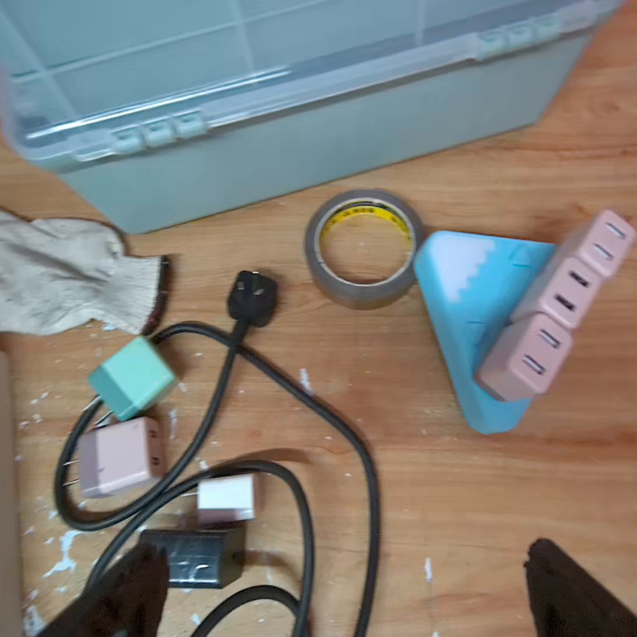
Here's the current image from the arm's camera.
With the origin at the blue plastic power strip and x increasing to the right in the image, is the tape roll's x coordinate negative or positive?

Negative.

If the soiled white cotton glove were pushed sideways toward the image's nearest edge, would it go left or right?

Left.

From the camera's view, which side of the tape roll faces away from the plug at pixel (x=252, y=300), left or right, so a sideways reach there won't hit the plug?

Right.

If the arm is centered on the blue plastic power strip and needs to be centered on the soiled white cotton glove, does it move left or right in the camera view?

Left.

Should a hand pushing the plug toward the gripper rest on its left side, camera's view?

Yes.

